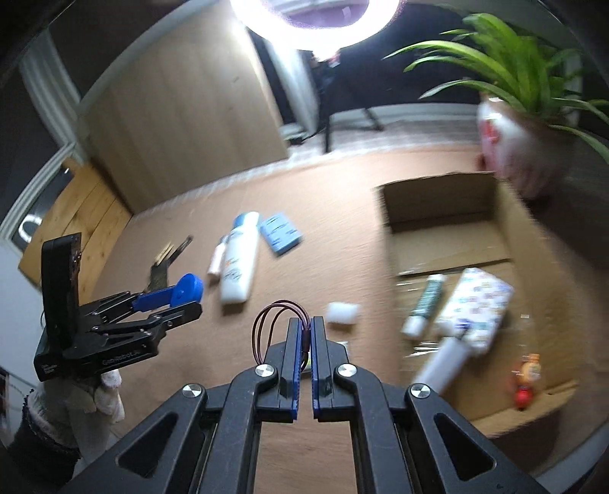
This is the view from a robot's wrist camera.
| closer to viewer the surface at column 214, row 147 vs the tape measure located at column 187, row 291 | The tape measure located at column 187, row 291 |
| distance from camera to the open cardboard box located at column 438, row 198 | 9.5 inches |
| depth order the surface at column 135, row 127 vs the surface at column 385, row 313 - farther | The surface at column 135, row 127 |
| est. distance the open cardboard box located at column 438, row 198 to the surface at column 214, row 147 | 18.1 inches |
| estimated depth of the surface at column 299, row 105 | 17.5 inches |
| nearer to lens (the surface at column 451, row 211 / the surface at column 463, row 131) | The surface at column 451, row 211 |
